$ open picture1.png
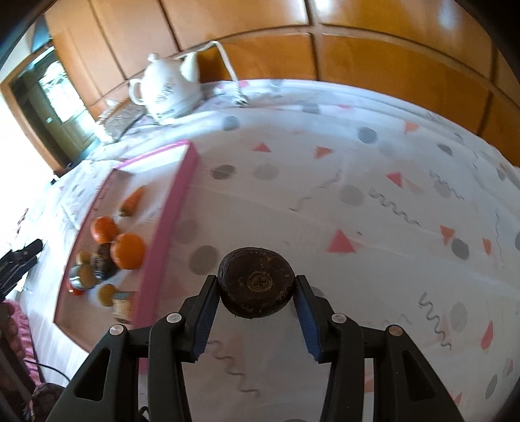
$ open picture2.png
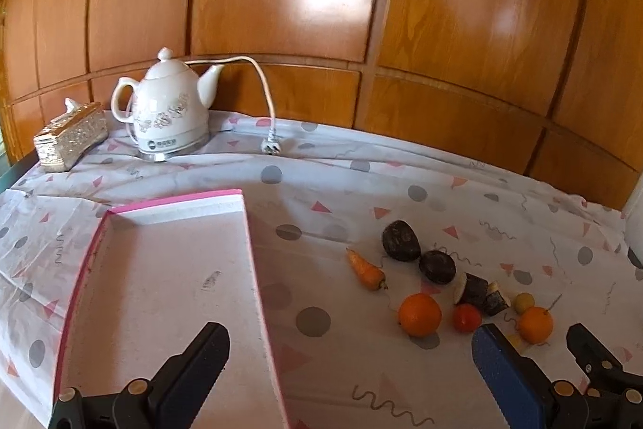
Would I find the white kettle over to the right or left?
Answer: left
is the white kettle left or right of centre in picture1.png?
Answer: left
